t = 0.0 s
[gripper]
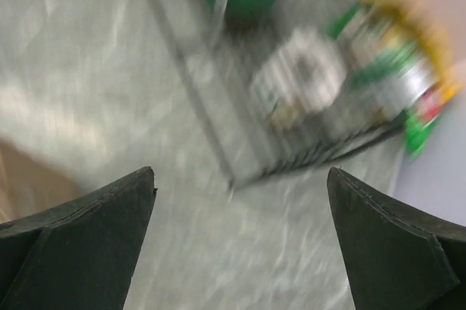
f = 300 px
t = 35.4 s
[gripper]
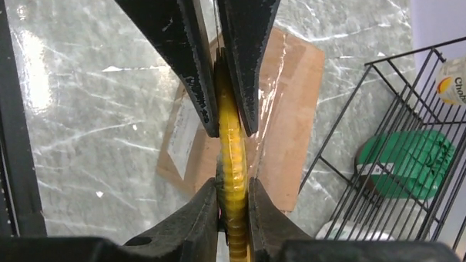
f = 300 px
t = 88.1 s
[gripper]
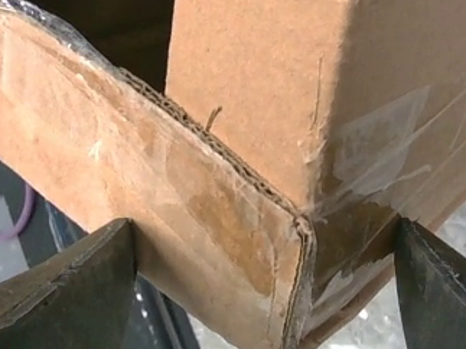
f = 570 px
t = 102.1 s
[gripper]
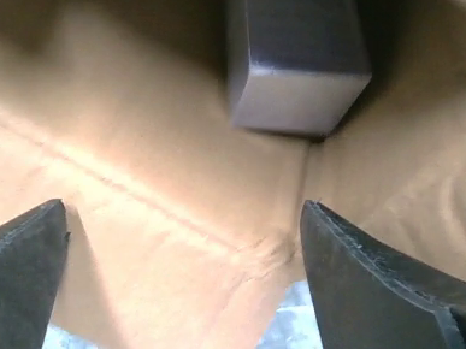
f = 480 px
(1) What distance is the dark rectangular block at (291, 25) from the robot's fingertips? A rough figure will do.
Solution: 0.08 metres
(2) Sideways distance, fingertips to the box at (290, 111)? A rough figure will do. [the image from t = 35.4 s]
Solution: 0.05 metres right
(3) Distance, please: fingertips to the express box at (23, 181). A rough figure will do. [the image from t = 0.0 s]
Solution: 0.34 metres
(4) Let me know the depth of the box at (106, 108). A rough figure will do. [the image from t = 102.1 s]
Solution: 0.17 metres
